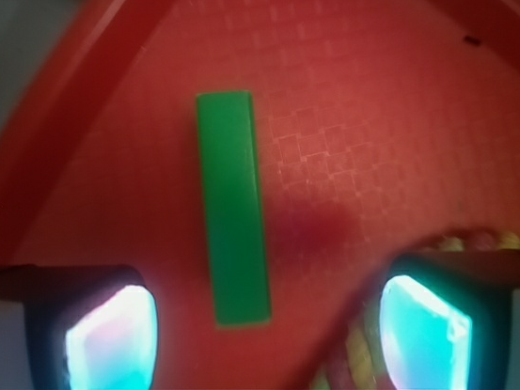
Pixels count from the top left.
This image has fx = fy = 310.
> What's the end-to-end length of the green block? Use millimeters. Tell me briefly.
The true length of the green block, not its pixel size, is 58 millimetres.
> Give me the depth of the green block. Use millimeters. Tell me briefly.
The green block lies at roughly 78 millimetres from the camera.
> Does the green block surpass 40 millimetres in width? (Y/N)
N
